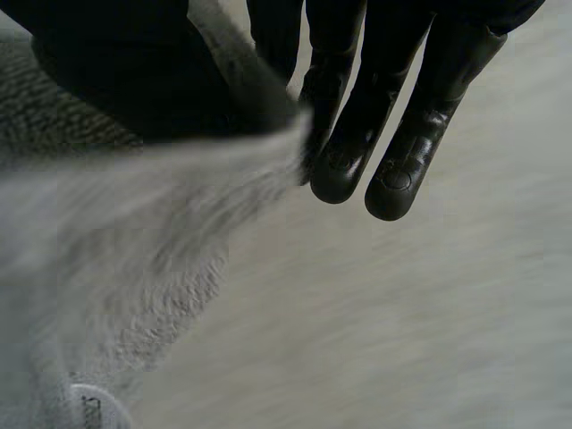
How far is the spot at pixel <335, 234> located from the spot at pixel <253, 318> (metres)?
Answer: 0.178 m.
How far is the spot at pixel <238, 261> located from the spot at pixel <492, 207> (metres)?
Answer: 0.410 m.
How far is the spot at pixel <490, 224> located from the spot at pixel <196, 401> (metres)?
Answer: 0.525 m.
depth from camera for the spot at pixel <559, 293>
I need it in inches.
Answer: 21.6 in.
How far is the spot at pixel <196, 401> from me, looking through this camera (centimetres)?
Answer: 51.0 cm.
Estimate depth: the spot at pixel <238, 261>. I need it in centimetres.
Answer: 53.1 cm.
